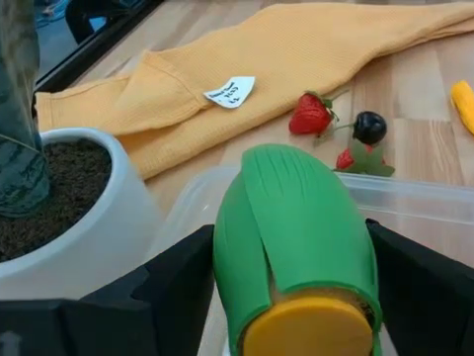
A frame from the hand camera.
What's the straight-line gap from fingertip to the green plastic corn cob at (x=295, y=250)? Tell me briefly.
Answer: Roughly 34 mm.
